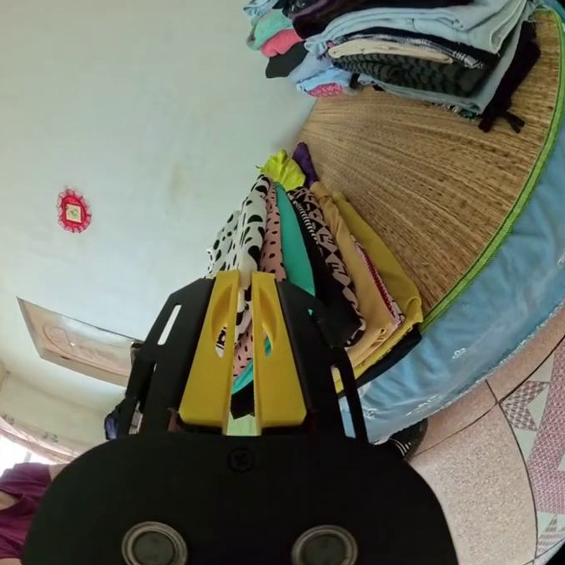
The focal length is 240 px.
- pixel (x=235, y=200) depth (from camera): 105cm
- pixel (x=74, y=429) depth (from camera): 204cm
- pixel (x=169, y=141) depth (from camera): 82cm
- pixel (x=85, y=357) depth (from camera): 189cm
